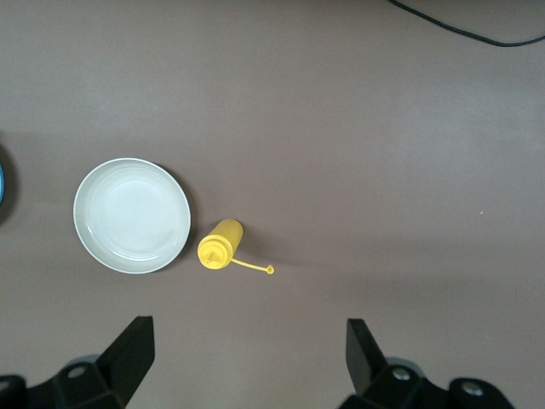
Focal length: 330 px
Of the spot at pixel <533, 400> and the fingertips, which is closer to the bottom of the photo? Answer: The spot at pixel <533, 400> is nearer the bottom of the photo than the fingertips.
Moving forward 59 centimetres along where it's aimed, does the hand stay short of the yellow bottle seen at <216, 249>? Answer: no
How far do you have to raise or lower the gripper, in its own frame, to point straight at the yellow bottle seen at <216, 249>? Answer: Shift 2.7 centimetres down.
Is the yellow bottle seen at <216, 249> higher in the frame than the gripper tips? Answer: Yes.
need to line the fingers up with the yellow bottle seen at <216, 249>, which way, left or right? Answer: Should be left.
